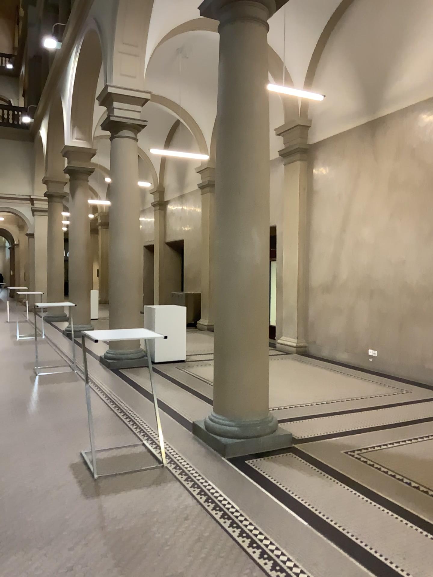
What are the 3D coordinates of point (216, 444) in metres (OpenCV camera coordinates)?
(0.01, 1.45, 4.32)

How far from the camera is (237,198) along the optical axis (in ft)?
14.5

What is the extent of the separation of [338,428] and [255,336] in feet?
4.59

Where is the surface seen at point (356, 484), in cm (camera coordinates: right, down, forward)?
(108, 155, 370)

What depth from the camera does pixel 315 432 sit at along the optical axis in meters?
4.78

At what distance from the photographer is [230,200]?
444cm

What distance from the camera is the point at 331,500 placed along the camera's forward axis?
3434 mm

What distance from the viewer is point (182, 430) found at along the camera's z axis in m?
4.82

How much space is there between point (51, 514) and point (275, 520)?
1.48 metres

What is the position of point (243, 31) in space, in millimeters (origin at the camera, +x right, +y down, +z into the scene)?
(256, -2297, 4418)

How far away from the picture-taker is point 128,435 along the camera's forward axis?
15.5 feet

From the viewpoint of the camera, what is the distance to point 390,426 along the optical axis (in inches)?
193

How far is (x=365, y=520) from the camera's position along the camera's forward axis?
3.15 metres

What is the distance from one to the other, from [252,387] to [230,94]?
2.71 meters

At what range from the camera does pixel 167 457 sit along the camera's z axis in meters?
4.20

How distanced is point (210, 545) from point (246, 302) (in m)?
2.11

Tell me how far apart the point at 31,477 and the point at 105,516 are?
35.7 inches
